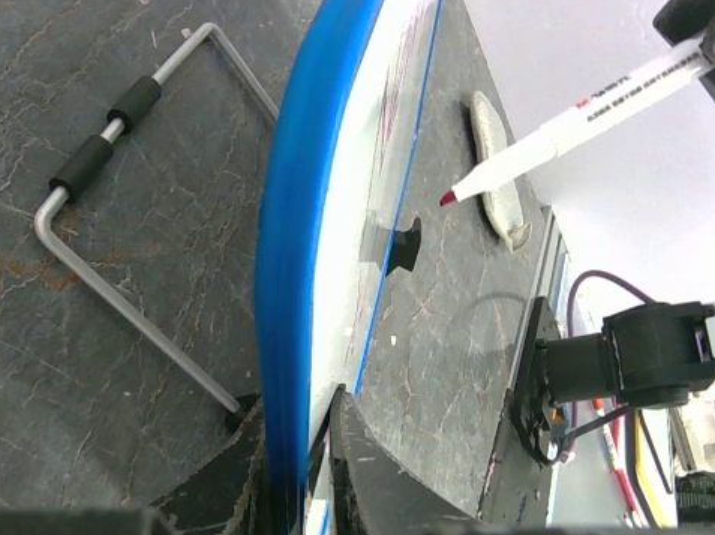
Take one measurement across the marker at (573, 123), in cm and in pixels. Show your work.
True size ≈ 1.0 cm
Endpoints: (565, 109), (583, 142)
Apparent size = √((583 - 565)² + (142 - 109)²) = 38 px
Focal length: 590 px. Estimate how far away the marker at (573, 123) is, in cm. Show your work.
Distance from the camera = focal length × true size / apparent size = 590 × 1.0 / 38 = 15.5 cm
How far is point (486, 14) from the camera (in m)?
0.67
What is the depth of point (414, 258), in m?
0.35
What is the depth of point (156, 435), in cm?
21.0
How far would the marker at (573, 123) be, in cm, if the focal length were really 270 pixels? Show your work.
Distance from the camera = focal length × true size / apparent size = 270 × 1.0 / 38 = 7.1 cm
